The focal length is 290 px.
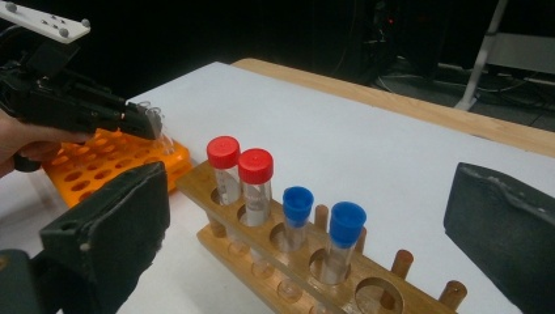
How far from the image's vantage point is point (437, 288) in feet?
0.744

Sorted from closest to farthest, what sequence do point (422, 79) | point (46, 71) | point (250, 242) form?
point (250, 242) < point (46, 71) < point (422, 79)

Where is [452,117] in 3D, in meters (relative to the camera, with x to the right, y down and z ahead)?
(0.277, -0.063, 0.447)

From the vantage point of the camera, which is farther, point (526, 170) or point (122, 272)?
point (526, 170)

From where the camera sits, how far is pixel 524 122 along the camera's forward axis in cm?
142.0

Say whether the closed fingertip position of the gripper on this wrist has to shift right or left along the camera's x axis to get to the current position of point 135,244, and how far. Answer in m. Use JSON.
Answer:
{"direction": "left", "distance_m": 0.044}

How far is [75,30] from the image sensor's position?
9.77 inches

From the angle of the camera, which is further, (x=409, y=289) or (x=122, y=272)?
(x=409, y=289)

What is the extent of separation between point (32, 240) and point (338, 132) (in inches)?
15.06

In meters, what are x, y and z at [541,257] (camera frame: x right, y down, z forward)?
(0.056, 0.021, 0.060)

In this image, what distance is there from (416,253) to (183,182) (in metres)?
0.210

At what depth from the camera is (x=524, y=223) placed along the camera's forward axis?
6.3 cm

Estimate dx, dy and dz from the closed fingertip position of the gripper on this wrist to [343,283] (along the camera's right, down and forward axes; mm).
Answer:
(26, 61, 38)

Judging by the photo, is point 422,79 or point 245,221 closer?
point 245,221

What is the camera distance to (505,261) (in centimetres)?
6.8

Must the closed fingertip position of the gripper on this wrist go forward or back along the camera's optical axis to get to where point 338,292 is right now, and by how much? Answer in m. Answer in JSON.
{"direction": "forward", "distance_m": 0.034}

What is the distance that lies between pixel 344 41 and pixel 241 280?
59.31 inches

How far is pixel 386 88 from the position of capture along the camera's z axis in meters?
1.855

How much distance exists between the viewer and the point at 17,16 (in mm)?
223

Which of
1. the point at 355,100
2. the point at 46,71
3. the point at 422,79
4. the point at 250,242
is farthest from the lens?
the point at 422,79

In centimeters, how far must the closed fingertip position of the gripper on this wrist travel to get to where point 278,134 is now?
30.7

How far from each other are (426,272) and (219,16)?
4.796ft

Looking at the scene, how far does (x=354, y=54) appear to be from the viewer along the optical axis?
62.35 inches

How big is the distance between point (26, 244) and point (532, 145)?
2.021 feet

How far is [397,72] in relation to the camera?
202.1 centimetres

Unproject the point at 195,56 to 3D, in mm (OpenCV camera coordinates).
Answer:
(-381, -468, 1330)

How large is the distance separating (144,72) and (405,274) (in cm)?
119.2
